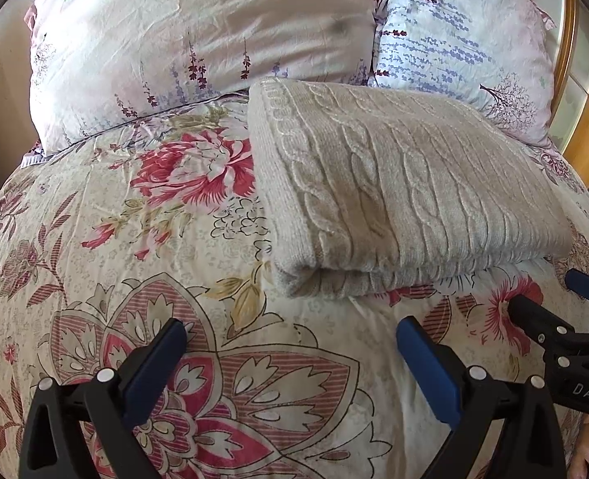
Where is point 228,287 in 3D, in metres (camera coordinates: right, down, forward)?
(-0.033, 0.023, 0.122)

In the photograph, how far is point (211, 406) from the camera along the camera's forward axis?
0.086 metres

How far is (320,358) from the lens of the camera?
10.1 cm

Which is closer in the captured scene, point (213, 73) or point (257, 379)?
point (257, 379)

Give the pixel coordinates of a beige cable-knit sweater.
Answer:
(396, 192)

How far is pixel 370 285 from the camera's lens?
0.357ft

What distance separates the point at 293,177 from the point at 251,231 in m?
0.054

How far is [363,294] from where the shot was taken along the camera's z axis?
114 millimetres

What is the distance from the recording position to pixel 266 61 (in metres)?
0.239

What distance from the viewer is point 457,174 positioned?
0.113m

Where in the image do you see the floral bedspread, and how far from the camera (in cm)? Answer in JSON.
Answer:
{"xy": [129, 238], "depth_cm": 14.2}

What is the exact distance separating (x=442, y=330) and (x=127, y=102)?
0.373m

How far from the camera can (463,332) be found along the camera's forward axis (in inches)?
4.18

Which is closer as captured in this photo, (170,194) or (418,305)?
(418,305)

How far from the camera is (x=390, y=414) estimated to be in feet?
0.275

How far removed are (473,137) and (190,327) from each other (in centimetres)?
21.9

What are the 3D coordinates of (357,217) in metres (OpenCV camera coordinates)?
(0.024, -0.009, 0.095)

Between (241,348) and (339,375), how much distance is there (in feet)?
0.144

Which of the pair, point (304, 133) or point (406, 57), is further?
point (406, 57)
